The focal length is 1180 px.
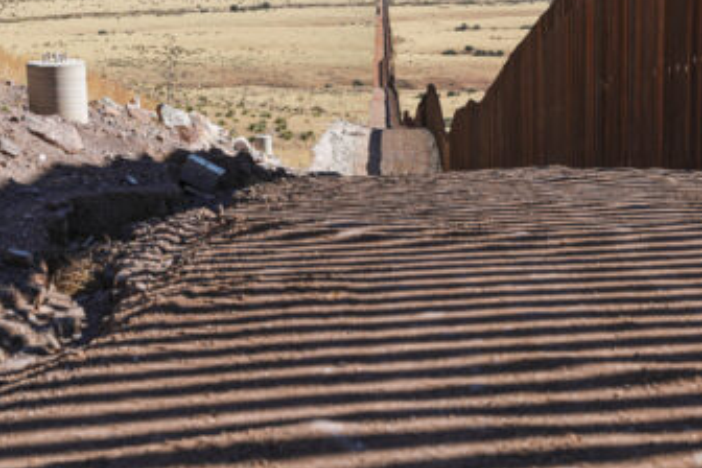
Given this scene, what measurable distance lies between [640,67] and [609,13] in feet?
3.23

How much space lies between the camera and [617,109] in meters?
9.60

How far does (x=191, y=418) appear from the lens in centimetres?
296

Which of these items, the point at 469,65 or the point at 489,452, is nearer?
the point at 489,452

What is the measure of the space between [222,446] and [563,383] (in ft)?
2.74

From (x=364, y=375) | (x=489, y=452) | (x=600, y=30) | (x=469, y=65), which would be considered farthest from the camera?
(x=469, y=65)

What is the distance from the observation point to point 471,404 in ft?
9.32

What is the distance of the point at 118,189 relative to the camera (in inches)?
347

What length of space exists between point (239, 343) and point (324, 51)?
52646 mm

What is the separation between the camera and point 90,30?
65212 mm

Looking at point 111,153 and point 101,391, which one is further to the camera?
point 111,153

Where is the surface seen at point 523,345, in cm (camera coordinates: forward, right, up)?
(318, 46, -30)

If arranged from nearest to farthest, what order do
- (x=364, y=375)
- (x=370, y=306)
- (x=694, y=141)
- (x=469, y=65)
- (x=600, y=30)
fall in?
(x=364, y=375)
(x=370, y=306)
(x=694, y=141)
(x=600, y=30)
(x=469, y=65)

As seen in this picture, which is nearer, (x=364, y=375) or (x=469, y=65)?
(x=364, y=375)

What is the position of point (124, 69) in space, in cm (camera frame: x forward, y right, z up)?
(4297, -813, 591)

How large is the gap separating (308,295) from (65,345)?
1.36 meters

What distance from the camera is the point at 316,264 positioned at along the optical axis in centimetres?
434

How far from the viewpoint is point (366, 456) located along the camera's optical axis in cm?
262

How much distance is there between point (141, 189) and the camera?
344 inches

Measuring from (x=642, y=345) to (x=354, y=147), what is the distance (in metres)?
19.6

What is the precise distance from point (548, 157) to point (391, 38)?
1875 inches

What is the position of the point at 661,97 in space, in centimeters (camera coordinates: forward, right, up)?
(852, 227, 100)

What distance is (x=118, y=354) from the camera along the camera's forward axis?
352 cm
